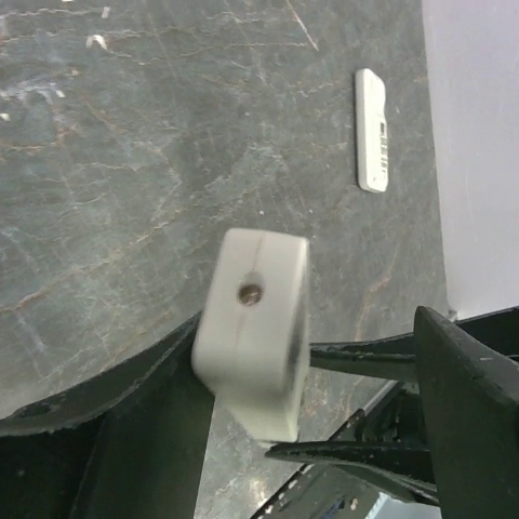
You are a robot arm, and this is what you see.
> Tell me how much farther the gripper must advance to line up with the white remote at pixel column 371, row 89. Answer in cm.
The white remote at pixel column 371, row 89: 38.8 cm.
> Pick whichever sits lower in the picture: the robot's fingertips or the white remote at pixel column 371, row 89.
The robot's fingertips are lower in the picture.
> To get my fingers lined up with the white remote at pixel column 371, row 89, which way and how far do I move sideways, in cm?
That's 5.7 cm to the right.
